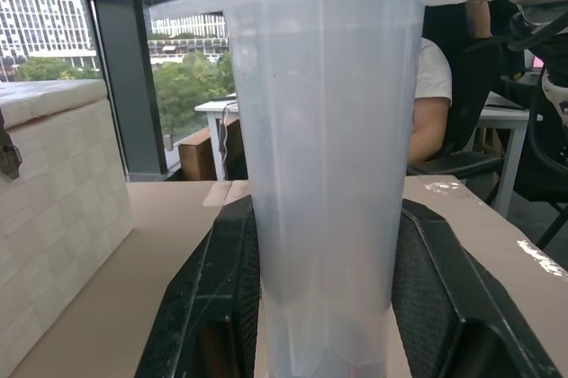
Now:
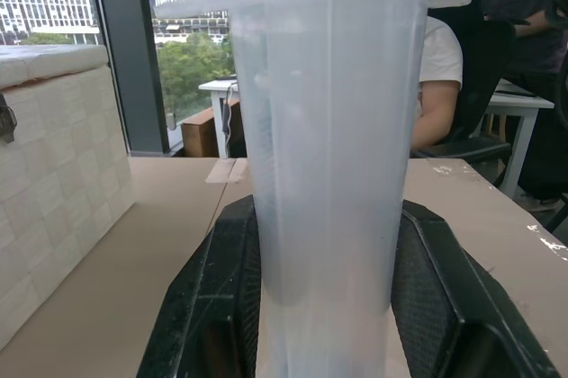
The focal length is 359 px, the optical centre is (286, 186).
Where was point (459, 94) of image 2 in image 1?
[449, 110]
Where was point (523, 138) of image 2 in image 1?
[514, 150]
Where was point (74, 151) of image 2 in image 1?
[75, 183]
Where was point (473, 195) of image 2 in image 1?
[464, 212]
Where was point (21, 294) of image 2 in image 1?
[24, 326]
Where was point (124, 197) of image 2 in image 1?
[123, 223]
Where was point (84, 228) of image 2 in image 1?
[84, 256]
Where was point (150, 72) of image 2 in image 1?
[147, 95]
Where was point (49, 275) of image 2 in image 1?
[51, 305]
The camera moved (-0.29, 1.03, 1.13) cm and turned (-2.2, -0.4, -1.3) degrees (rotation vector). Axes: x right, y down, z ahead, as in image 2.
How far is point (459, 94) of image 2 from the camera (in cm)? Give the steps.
In image 1: (449, 110)
Lens distortion: small
Without the rotation = (449, 110) rotated by (2.2, 0.4, 1.3) degrees = (455, 99)
Parallax in y = 99 − 94 = 5 px, too small to triangulate
Depth ≈ 90.5 cm
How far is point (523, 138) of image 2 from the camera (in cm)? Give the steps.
In image 1: (514, 150)
Lens distortion: small
Without the rotation = (514, 150) rotated by (2.2, 0.4, 1.3) degrees = (519, 141)
Parallax in x = 519 − 523 = -4 px, too small to triangulate
Depth ≈ 115.0 cm
